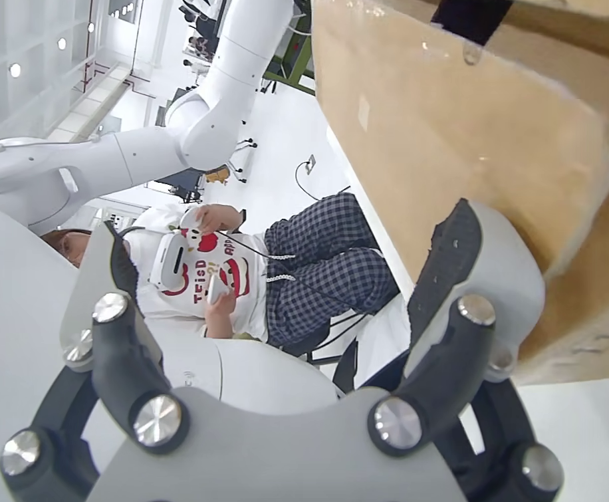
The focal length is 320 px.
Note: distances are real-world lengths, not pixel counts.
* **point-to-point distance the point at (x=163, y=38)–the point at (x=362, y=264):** 6243 mm
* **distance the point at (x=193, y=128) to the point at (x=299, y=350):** 770 mm
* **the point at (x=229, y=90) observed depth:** 463 mm
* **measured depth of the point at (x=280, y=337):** 973 mm
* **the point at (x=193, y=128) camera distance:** 479 mm
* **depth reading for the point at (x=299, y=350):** 1043 mm
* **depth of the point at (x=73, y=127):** 4891 mm
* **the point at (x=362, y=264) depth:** 820 mm
